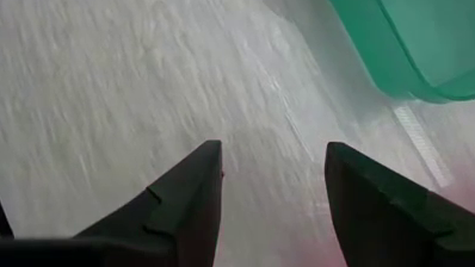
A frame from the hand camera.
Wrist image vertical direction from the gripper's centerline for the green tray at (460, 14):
up
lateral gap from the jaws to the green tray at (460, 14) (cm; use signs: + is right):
12.0
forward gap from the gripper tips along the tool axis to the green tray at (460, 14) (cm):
13.8
